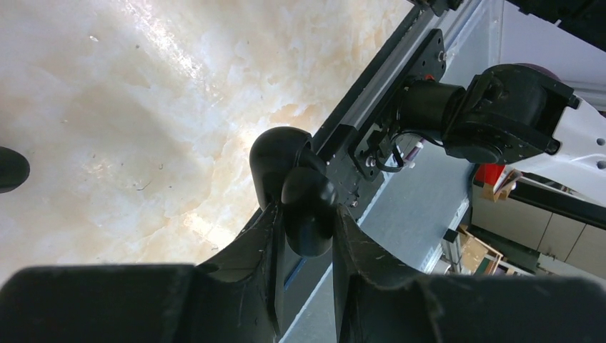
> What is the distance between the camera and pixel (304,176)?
4.7 in
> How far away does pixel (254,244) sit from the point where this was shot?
3.7 in
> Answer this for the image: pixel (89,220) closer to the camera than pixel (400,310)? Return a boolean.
False
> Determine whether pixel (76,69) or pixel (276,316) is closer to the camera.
Pixel (276,316)
